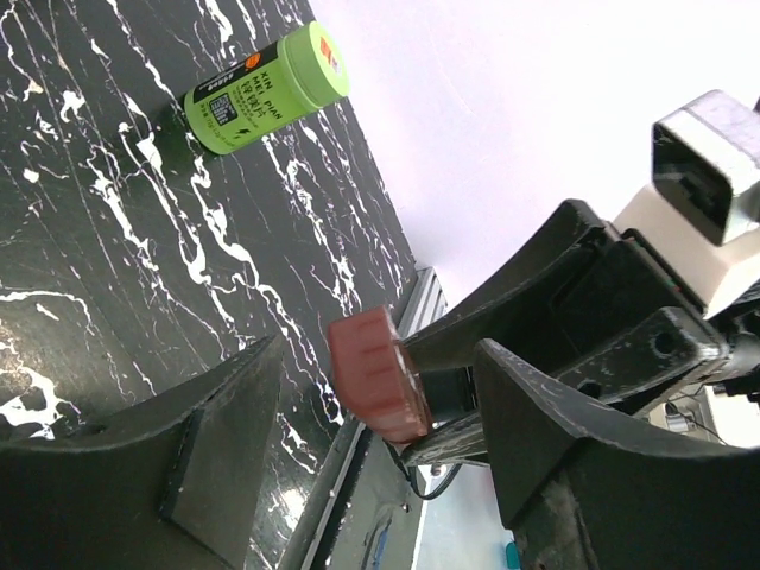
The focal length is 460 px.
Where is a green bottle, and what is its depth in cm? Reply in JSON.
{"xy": [297, 76], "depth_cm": 28.9}
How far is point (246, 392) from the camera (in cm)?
11.3
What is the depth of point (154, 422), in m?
0.079
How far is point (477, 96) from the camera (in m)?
0.672
